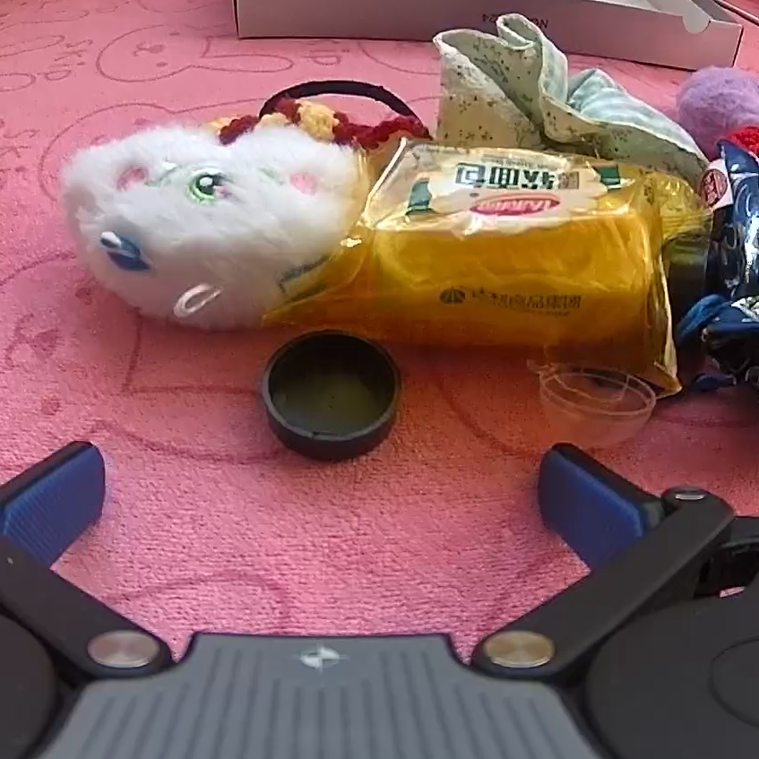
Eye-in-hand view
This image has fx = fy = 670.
<question>Pulling a string tight with the yellow snack packet seen at (513, 261) as the anchor and the purple felt ball seen at (731, 99) as the far end, which way does it stretch in the image, left or right?</question>
<answer>Right</answer>
<question>Supposing the image were spun a quarter turn twice, would the black lid seen at (332, 394) lie to the left or right of the white plush cat seen at (198, 219)?</question>
<answer>Left</answer>
<question>Drag the yellow snack packet seen at (513, 261) horizontally toward the nearest side edge of the frame. Which of its sides is at the front, right or left?</question>
<answer>Right</answer>
<question>If the screen darkens row by row starting at the top, which of the white plush cat seen at (198, 219) or the purple felt ball seen at (731, 99) goes dark first?</question>
<answer>The purple felt ball</answer>
<question>If the black lid seen at (332, 394) were knocked directly away from the purple felt ball seen at (731, 99), would it slide toward the left or right edge of the picture?</question>
<answer>Left</answer>
<question>If y grows downward from the top of the photo, does the purple felt ball seen at (731, 99) have a bigger y than the white plush cat seen at (198, 219)?</question>
<answer>No</answer>
